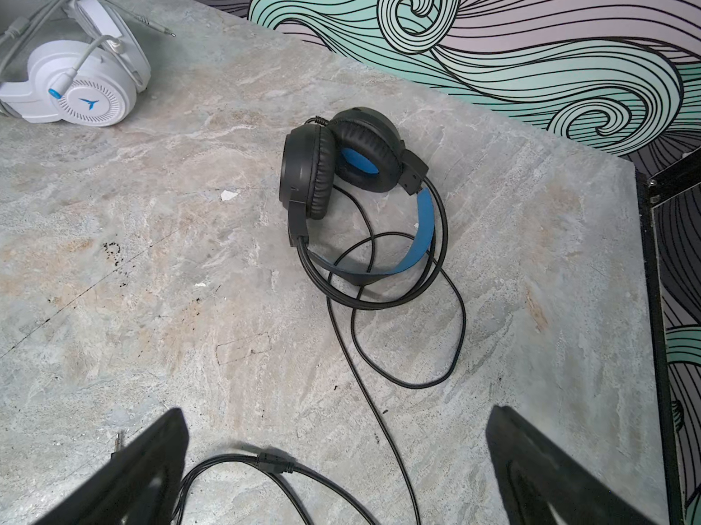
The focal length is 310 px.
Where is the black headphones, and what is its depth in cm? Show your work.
Position in the image: (353, 146)
Edges: (339, 113), (387, 307)
Size in pixels = sqrt((387 - 339)^2 + (307 - 113)^2) = 200 px
Physical size ≈ 21.4 cm
Depth = focal length * physical size / size in pixels = 310 * 21.4 / 200 = 33.2 cm
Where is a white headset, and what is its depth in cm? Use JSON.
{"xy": [82, 85], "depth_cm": 35.1}
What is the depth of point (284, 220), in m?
0.387
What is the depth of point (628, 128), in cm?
47.5
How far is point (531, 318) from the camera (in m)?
0.372
